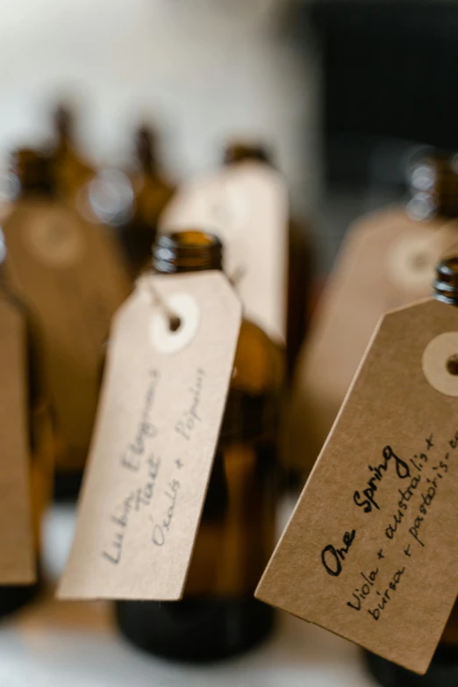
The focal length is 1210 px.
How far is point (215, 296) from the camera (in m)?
0.31
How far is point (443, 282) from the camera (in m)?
0.29
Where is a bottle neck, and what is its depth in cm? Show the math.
Pixel: (187, 252)
Edges: (153, 254), (222, 250)
Span in the image = √((222 − 153)² + (254 − 250)²) = 69 px
Real span ≈ 1.8 cm
Distance = focal length × real span / span in the image = 1210 × 1.8 / 69 = 31.6 cm
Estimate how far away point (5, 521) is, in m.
0.33
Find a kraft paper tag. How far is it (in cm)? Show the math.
Pixel: (153, 438)
Edges: (117, 596), (193, 275)
Span in the image = √((193 − 117)² + (596 − 275)²) = 330 px
Real span ≈ 8.5 cm
Distance = focal length × real span / span in the image = 1210 × 8.5 / 330 = 31.2 cm
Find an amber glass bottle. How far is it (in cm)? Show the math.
Pixel: (228, 501)
Edges: (211, 659), (218, 241)
Span in the image = √((218 − 211)² + (659 − 241)²) = 418 px
Real span ≈ 11.5 cm
Distance = focal length × real span / span in the image = 1210 × 11.5 / 418 = 33.3 cm
